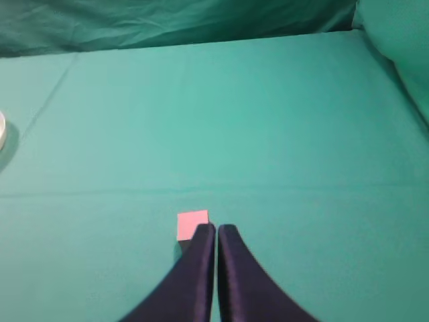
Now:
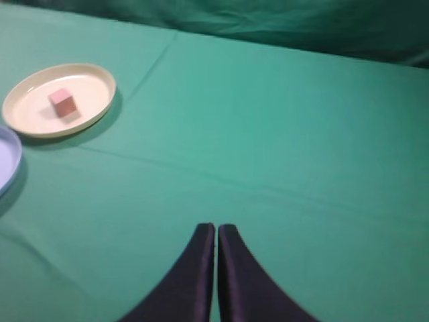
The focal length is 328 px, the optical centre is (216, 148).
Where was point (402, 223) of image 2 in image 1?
[384, 189]
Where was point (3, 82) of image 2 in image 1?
out of view
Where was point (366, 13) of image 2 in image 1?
out of view
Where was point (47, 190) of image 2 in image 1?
out of view
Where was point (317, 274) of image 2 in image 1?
[299, 272]
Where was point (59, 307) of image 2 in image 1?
out of view
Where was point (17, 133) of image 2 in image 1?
out of view
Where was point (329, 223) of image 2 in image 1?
[302, 207]
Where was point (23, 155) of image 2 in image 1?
out of view
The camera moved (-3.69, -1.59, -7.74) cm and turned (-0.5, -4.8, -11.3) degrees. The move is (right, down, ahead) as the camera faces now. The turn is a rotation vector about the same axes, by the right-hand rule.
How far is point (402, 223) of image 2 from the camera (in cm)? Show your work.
Same point in image 1: (384, 189)
Lens distortion: small
Corrected for the turn = (384, 189) rotated by (0.5, 4.8, 11.3) degrees = (408, 224)
Shift in x = 408 - 402 = 6 px, too small to triangulate
Depth by eye ≈ 42.5 cm
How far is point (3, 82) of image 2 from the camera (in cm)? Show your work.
Same point in image 1: out of view, so can't triangulate
Depth by eye ≈ 65.9 cm
